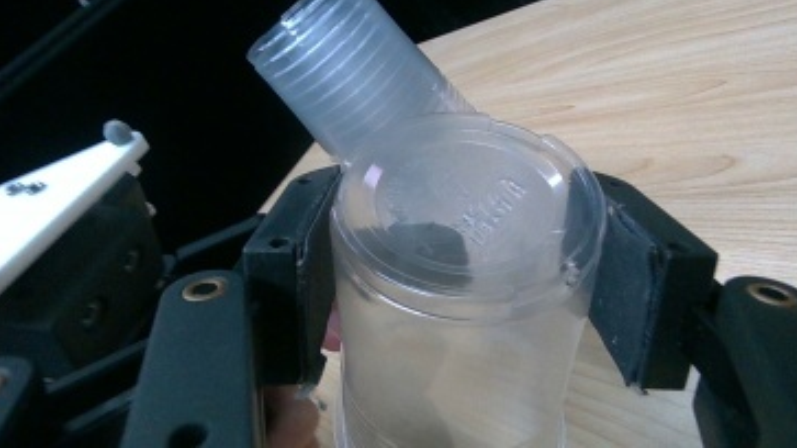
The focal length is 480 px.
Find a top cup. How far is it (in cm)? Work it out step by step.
Location: (352, 75)
Edges: (306, 126), (406, 37)
Apparent size = √((406 − 306)² + (126 − 37)²) = 134 px
True size ≈ 5.0 cm
Distance from the camera = focal length × true size / apparent size = 480 × 5.0 / 134 = 17.9 cm
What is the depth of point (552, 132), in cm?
34.6
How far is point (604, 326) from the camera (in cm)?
9.2
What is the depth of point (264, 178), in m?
1.11
